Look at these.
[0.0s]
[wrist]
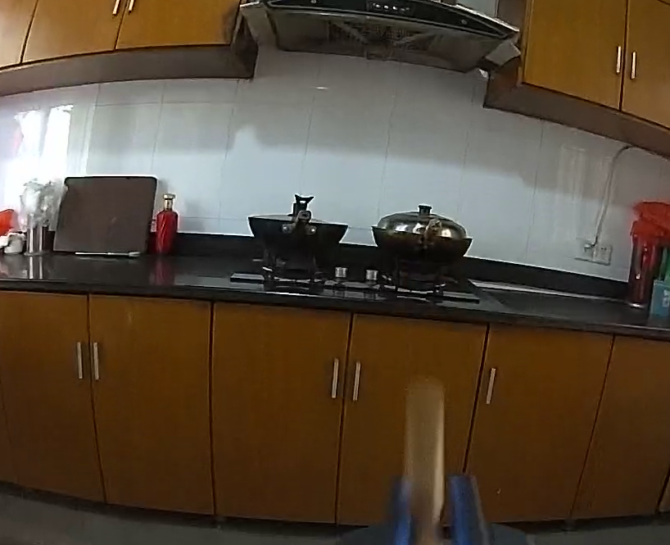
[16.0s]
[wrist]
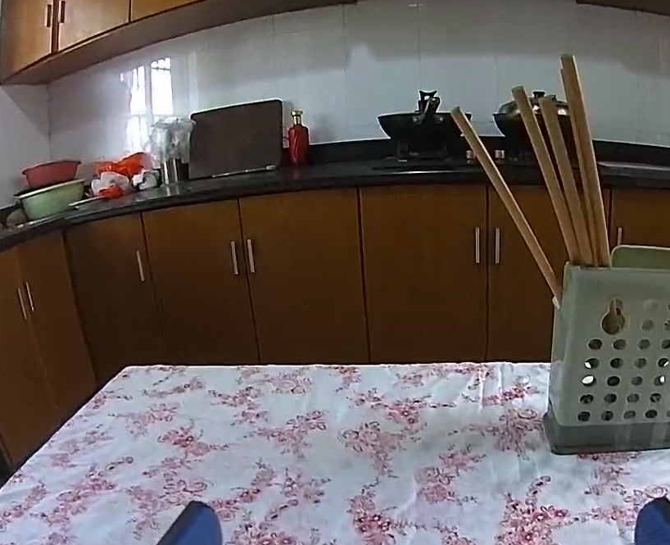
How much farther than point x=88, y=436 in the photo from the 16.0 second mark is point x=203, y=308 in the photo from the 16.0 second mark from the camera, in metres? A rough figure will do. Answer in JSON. {"estimate_m": 1.3}
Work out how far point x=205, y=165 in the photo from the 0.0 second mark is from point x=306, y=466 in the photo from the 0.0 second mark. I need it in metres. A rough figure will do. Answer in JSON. {"estimate_m": 1.1}
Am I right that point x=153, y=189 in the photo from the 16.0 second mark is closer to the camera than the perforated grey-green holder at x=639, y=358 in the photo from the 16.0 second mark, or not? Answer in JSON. {"estimate": false}
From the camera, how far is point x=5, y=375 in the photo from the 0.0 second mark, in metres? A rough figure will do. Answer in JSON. {"estimate_m": 1.3}
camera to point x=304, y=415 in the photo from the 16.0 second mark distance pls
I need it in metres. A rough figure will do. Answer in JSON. {"estimate_m": 0.4}
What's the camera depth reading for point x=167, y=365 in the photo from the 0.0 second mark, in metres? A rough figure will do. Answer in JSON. {"estimate_m": 1.3}
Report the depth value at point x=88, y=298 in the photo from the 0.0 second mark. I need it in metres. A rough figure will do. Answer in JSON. {"estimate_m": 1.3}
